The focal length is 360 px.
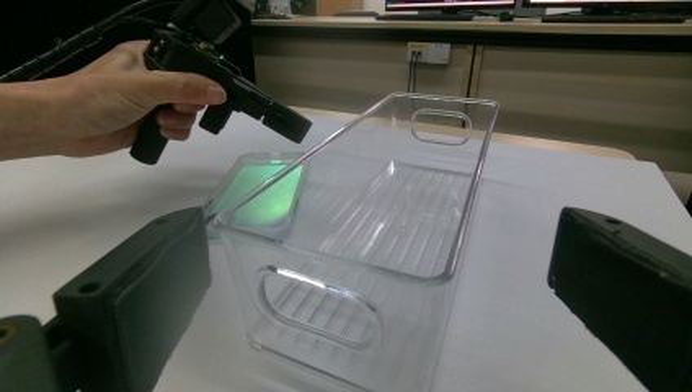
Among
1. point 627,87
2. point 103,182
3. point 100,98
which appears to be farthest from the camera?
point 627,87

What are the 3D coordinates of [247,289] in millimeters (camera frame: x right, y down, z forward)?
(-43, 42, 158)

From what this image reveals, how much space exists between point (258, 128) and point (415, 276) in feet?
1.321

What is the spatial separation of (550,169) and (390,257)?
0.726 ft

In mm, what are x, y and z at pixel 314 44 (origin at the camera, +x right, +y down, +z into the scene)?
(-133, -668, 1556)

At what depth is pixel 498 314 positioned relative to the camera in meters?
0.197

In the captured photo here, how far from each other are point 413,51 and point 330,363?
1.437m

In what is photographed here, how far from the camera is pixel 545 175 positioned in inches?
13.52

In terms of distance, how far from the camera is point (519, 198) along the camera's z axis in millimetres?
305

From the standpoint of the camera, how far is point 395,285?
0.119 metres

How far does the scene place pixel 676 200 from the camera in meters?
0.300

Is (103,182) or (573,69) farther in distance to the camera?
(573,69)

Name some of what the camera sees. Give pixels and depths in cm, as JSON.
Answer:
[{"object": "long bench", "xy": [490, 28], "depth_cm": 120.4}]

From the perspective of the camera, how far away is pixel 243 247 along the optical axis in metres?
0.142

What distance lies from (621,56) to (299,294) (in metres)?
1.466

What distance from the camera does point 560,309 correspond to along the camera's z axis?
198mm

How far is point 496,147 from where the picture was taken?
15.92 inches

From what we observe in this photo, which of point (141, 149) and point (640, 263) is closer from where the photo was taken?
point (640, 263)
